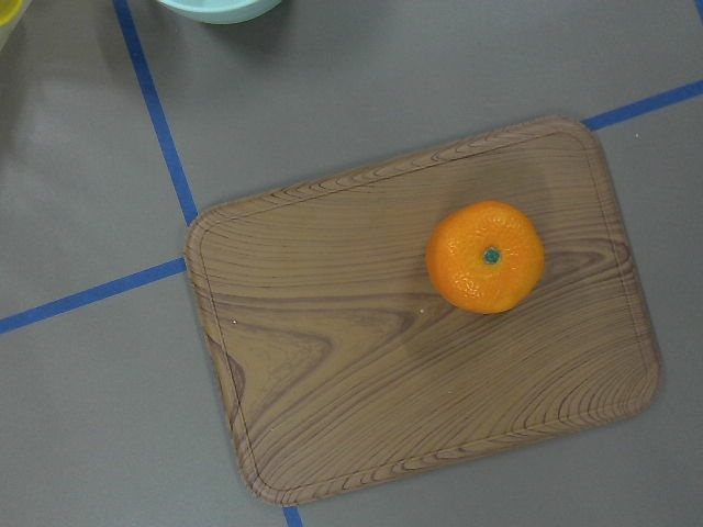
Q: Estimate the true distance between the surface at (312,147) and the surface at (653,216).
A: Around 25 centimetres.
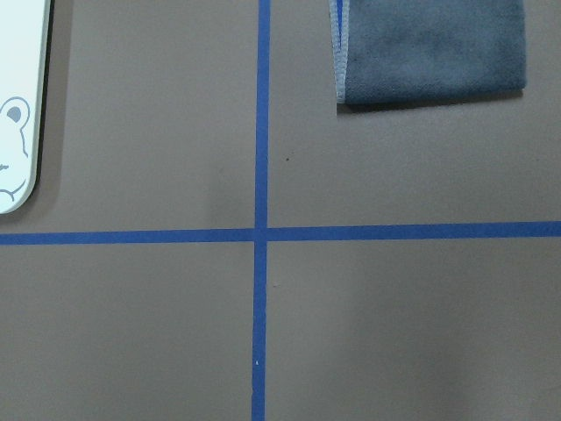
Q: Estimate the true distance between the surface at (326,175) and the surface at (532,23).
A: Around 18 centimetres.
